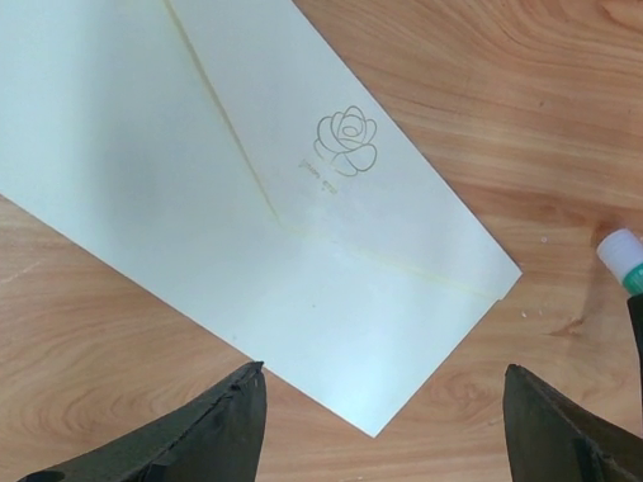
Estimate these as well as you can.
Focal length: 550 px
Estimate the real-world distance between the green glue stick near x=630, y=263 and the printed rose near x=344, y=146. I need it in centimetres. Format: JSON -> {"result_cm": 14.9}
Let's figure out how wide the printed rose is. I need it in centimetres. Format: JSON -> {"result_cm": 2.6}
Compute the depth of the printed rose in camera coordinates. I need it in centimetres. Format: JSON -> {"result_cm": 21.2}
